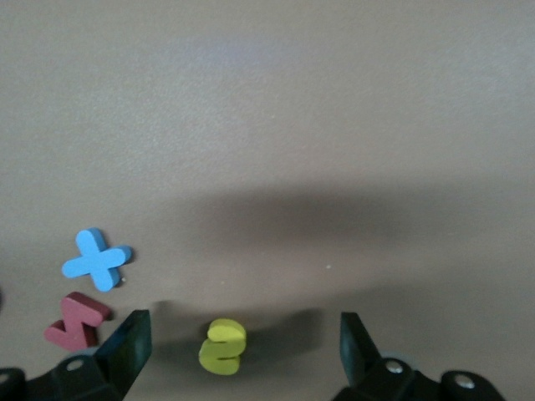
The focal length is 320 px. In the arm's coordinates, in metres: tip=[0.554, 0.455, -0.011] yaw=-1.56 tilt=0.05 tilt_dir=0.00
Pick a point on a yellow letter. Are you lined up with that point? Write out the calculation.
Yellow letter: pixel (222, 344)
Going straight down, the gripper lands at: (248, 319)
Error right in the picture ≈ -0.012 m
Error up in the picture ≈ -0.007 m
Picture right, in the arm's axes = (cos(yaw), sin(yaw)) = (cos(-1.56), sin(-1.56)) = (0.011, -1.000)
Picture up, in the arm's axes = (-sin(yaw), cos(yaw)) = (1.000, 0.011)
Move = error right * picture right + error up * picture up = -0.012 * (0.011, -1.000) + (-0.007) * (1.000, 0.011) = (-0.007, 0.012) m
Target = tip + move = (0.554, 0.455) + (-0.007, 0.012) = (0.547, 0.467) m
Distance to move = sqrt((-0.007)^2 + 0.012^2) = 0.014 m
Lined up (within 0.02 m)? 0.014 < 0.02, so yes
